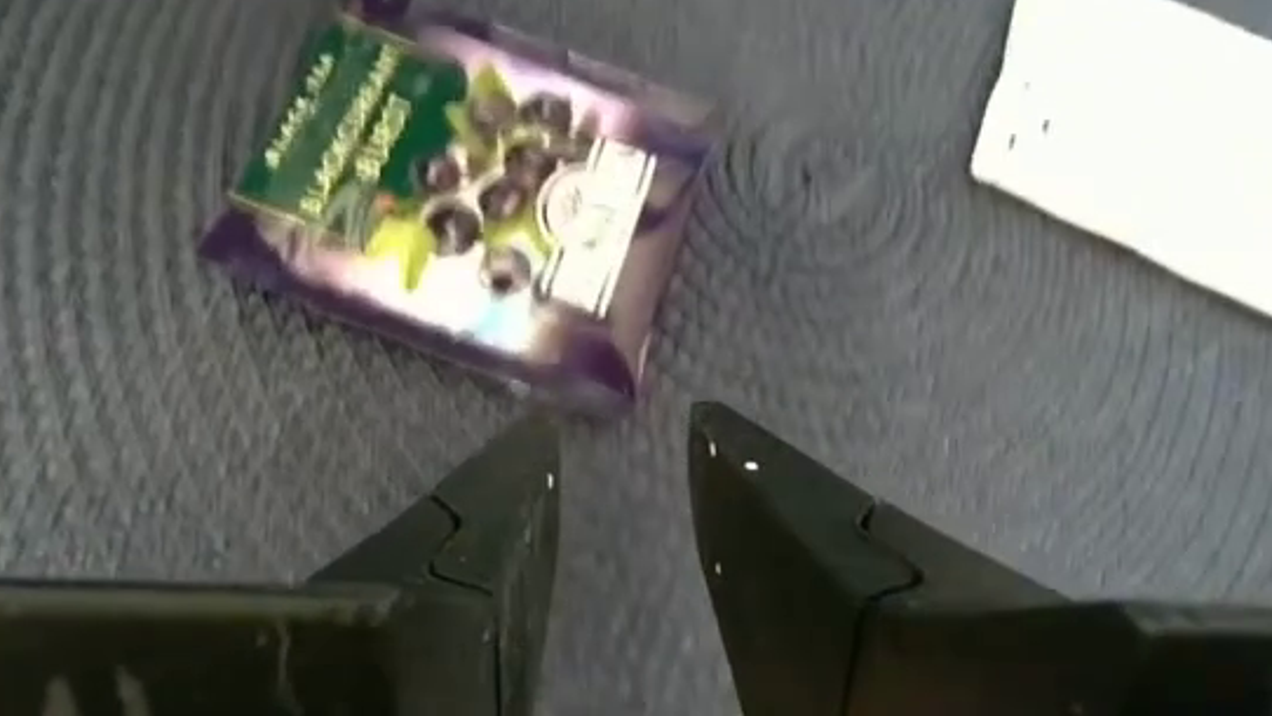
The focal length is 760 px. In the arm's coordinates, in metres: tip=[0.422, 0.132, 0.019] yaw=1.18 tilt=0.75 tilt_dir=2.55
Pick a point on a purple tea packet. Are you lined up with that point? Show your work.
Purple tea packet: at (465, 191)
Where the gripper would land if it went straight down: (574, 464)
Offset right in the image ~ -0.021 m
Offset up in the image ~ 0.048 m
Image right, in the arm's axes = (cos(yaw), sin(yaw)) = (cos(1.18), sin(1.18)) = (0.381, 0.925)
Image up, in the arm's axes = (-sin(yaw), cos(yaw)) = (-0.925, 0.381)
Move = offset right * image right + offset up * image up = -0.021 * (0.381, 0.925) + 0.048 * (-0.925, 0.381) = (-0.052, -0.001) m
Goal = tip + move = (0.422, 0.132) + (-0.052, -0.001) = (0.370, 0.131) m
Distance to move = sqrt((-0.052)**2 + (-0.001)**2) = 0.052 m
Lined up (within 0.02 m)? 0.052 >= 0.02, so no
